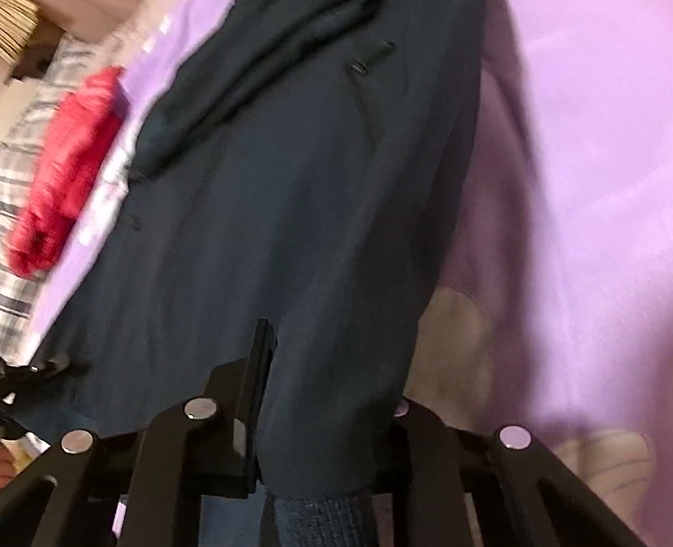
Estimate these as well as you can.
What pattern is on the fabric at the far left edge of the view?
A plaid check pattern
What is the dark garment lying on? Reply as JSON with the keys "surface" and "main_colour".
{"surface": "fabric sheet or cover", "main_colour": "purple"}
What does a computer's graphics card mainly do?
It processes and renders images for display on a screen.
Camera-to-spot at pixel [291, 293] range?
about 19.2 cm
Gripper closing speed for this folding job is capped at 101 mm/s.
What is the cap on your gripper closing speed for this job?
101 mm/s
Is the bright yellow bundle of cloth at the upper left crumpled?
It's crumpled, but red, not yellow.
For the point seen at [73, 168] and the spot at pixel [480, 22], whose distance to the camera is larger?
the point seen at [73, 168]
